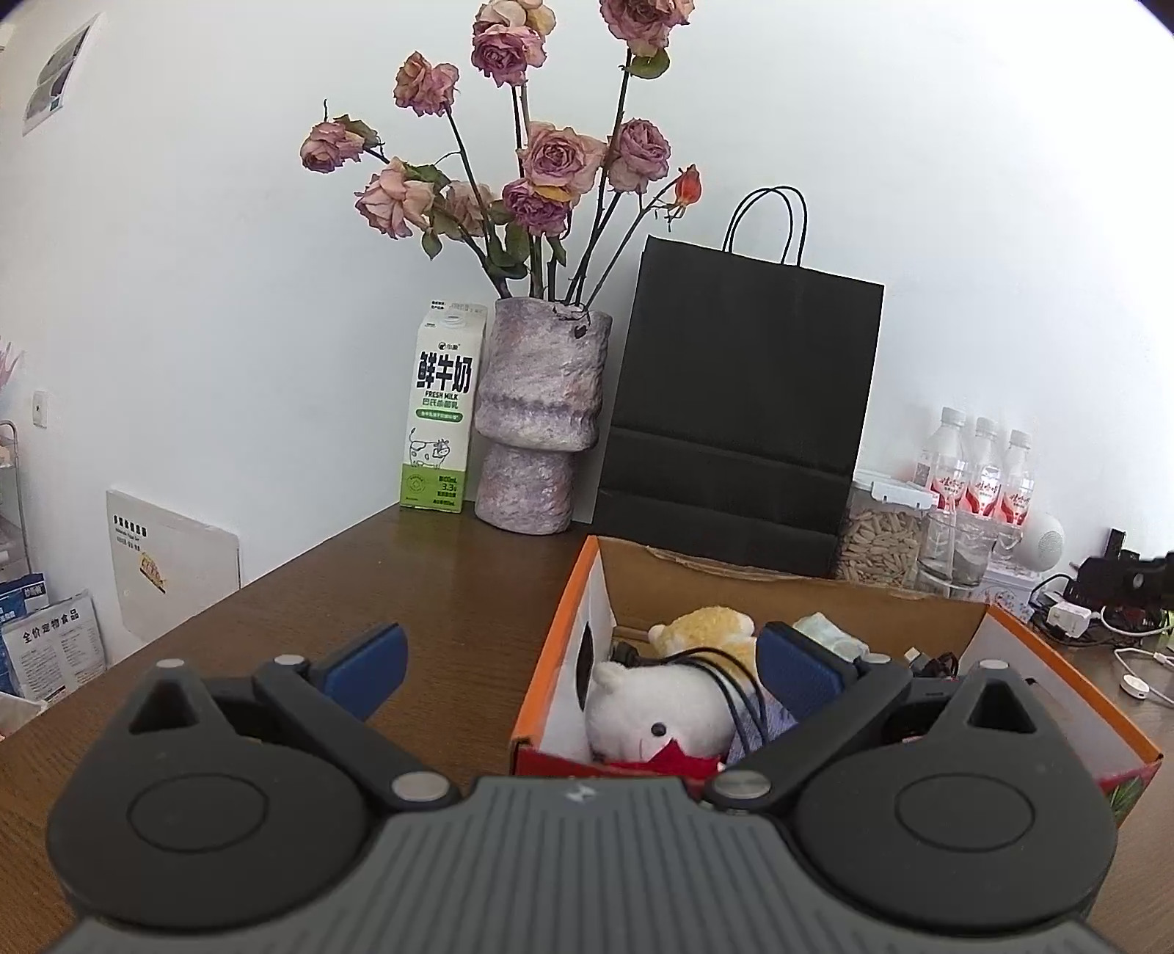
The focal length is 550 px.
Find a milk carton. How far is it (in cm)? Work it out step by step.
Pixel: (450, 336)
Edges: (427, 508), (455, 304)
Span in the image = √((455 − 427)² + (508 − 304)²) = 206 px
Real span ≈ 23.4 cm
Depth = focal length × real span / span in the image = 550 × 23.4 / 206 = 62.5 cm
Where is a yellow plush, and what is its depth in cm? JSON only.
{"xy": [719, 627], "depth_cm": 30.4}
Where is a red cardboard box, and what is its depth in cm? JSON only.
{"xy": [625, 588], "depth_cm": 38.1}
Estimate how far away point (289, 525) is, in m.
0.758
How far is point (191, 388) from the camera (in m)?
0.744
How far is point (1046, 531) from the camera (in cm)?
53.7
